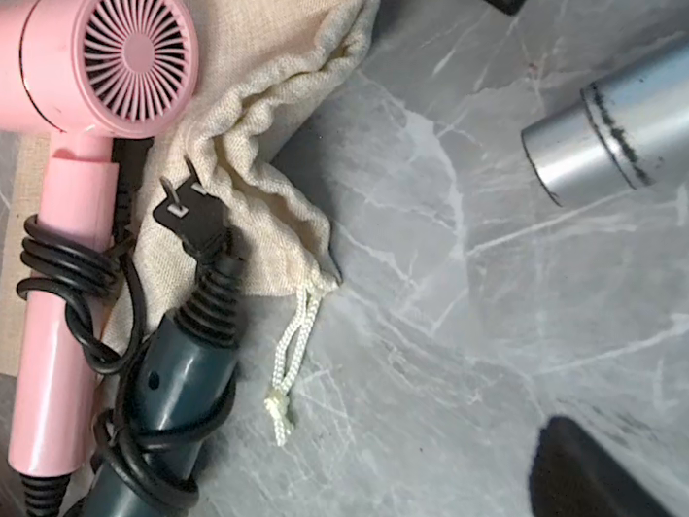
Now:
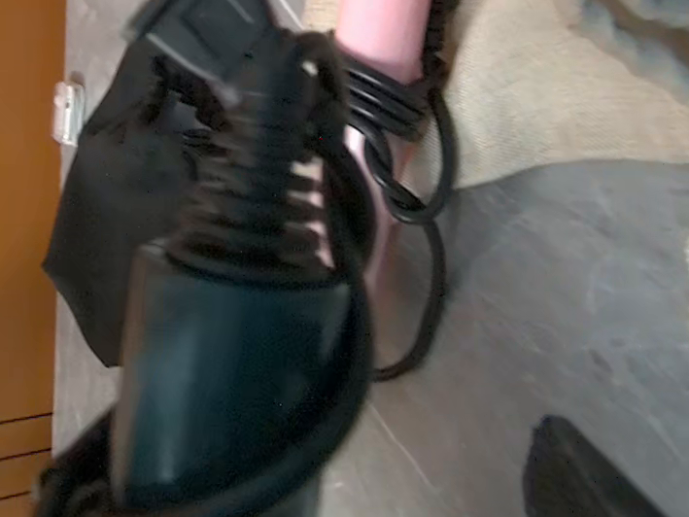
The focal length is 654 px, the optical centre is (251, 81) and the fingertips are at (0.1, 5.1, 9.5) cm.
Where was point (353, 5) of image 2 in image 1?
[52, 190]
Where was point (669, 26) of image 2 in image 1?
[267, 191]
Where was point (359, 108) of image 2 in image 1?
[61, 277]
